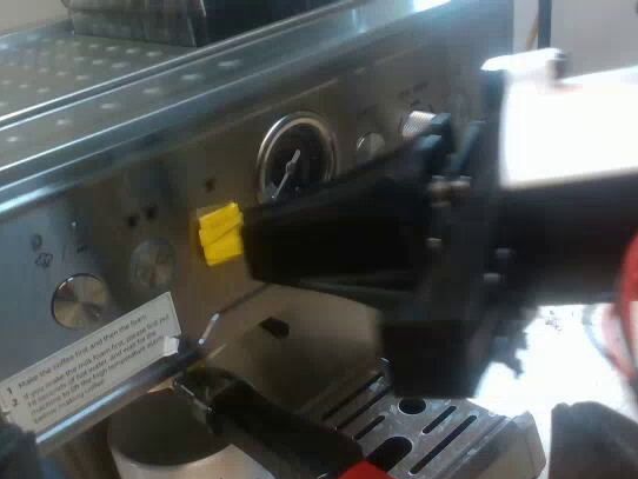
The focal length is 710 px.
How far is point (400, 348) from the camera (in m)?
0.152
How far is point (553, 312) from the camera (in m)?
0.655
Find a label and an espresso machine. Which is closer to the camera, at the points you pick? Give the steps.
Label: pixel (59, 385), depth ≈ 24.2 cm
Espresso machine: pixel (59, 161), depth ≈ 21.8 cm
Compare the depths: 21.8 < 24.2
Closer: espresso machine
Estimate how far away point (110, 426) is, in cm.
37.1
